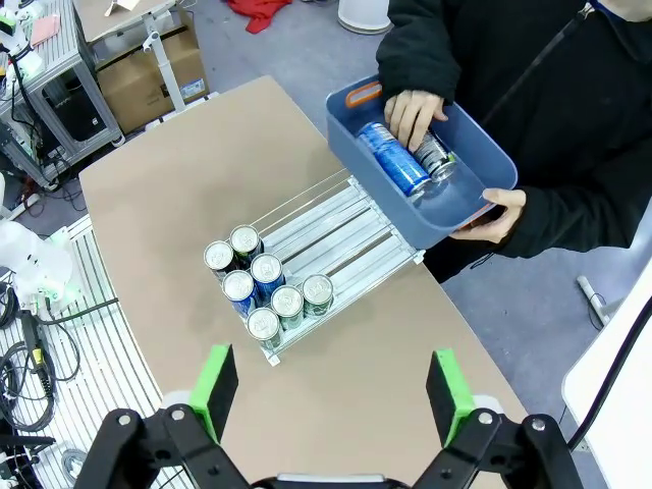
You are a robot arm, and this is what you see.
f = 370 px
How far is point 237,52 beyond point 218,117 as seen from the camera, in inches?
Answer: Point 237,52 is farther from the camera than point 218,117 by 51.4 inches.
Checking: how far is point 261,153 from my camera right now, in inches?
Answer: The distance between the camera and point 261,153 comes out to 33.0 inches.
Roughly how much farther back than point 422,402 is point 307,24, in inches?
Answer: Taking point 422,402 as the reference, point 307,24 is farther away by 65.6 inches.
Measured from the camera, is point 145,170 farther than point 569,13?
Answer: yes
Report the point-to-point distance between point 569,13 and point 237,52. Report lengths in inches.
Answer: A straight line from point 569,13 to point 237,52 would be 90.0 inches long.
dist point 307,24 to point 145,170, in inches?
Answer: Between point 307,24 and point 145,170, the distance is 83.7 inches.
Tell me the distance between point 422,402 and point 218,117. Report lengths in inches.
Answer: As the crow flies, point 422,402 to point 218,117 is 32.3 inches.
